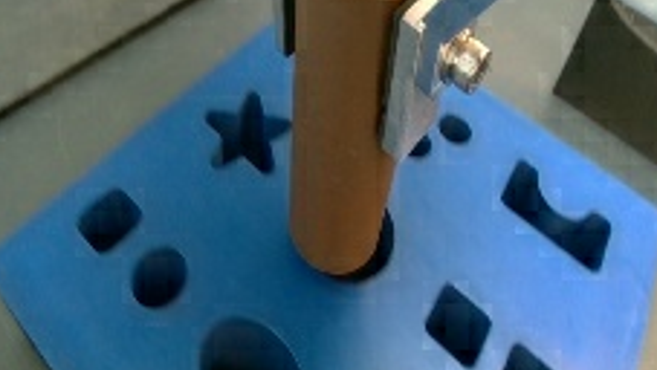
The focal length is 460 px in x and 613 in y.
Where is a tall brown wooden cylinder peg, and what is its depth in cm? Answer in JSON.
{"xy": [357, 85], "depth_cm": 13.1}
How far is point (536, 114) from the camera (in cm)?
34.5
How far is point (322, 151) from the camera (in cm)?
14.8
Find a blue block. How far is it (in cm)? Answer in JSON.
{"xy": [612, 330], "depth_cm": 19.6}
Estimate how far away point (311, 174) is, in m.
0.16
